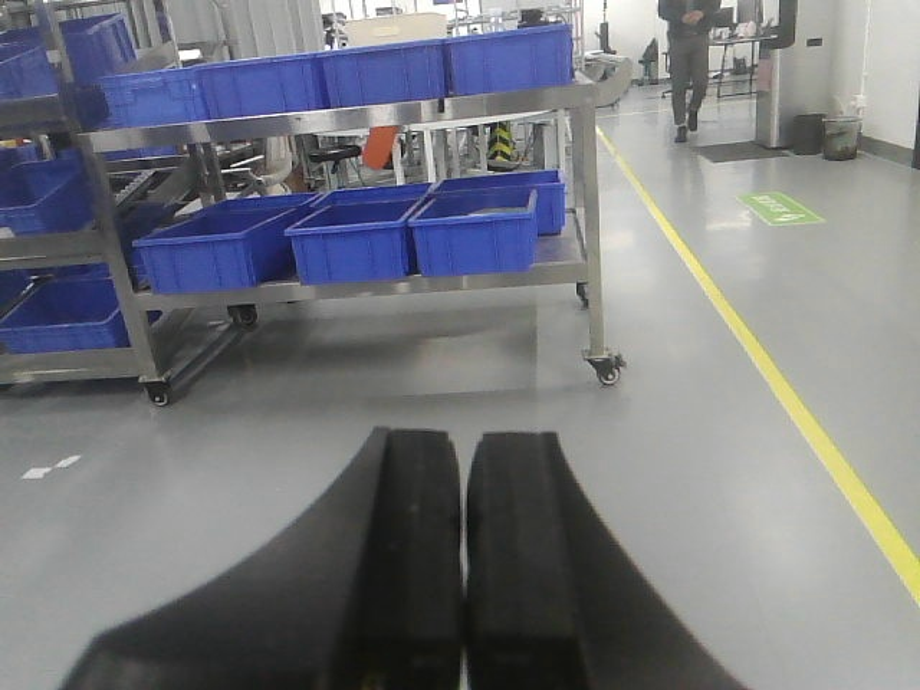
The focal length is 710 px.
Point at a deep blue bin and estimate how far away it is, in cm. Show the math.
Pixel: (522, 58)
Endpoints: (449, 68), (571, 53)
Size in the image = √((571 − 449)² + (68 − 53)²) = 123 px
True size ≈ 32.8 cm
Depth = focal length × true size / size in the image = 710 × 32.8 / 123 = 189.3 cm
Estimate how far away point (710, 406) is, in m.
1.961
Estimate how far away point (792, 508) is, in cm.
151.8
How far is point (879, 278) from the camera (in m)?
2.713
